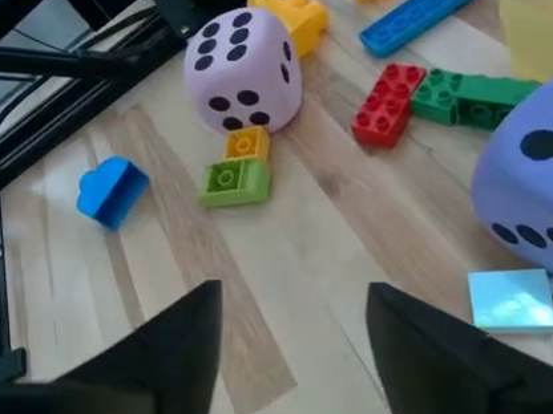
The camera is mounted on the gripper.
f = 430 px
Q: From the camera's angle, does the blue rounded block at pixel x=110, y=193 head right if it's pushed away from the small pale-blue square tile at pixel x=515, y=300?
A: no
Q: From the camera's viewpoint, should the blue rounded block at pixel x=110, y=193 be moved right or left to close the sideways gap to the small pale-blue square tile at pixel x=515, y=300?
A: right
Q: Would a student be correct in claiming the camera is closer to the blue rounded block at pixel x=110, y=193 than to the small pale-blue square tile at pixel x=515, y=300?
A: no
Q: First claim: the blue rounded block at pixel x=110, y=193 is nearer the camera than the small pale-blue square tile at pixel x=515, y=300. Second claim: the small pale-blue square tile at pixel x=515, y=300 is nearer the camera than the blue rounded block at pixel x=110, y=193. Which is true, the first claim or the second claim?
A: the second claim
